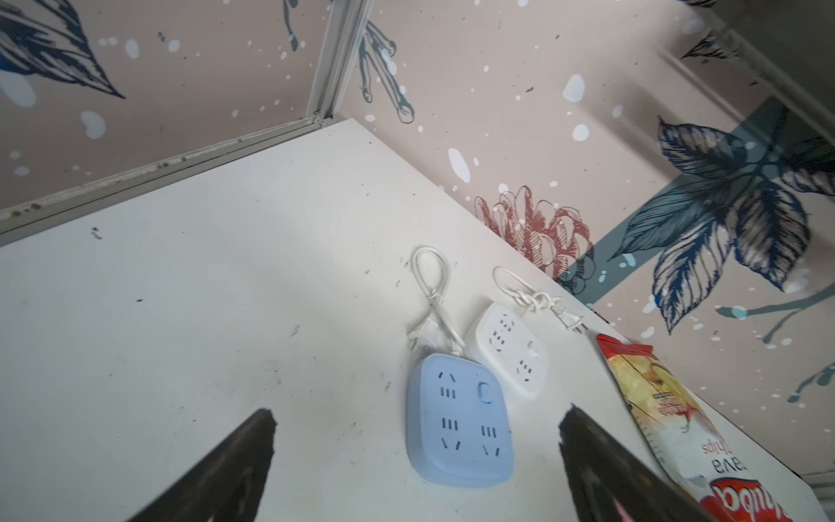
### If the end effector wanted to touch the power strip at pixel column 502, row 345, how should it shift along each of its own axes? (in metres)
0.106 to the right, then 0.156 down, then 0.201 forward

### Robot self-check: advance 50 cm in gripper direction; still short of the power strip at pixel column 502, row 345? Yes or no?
No

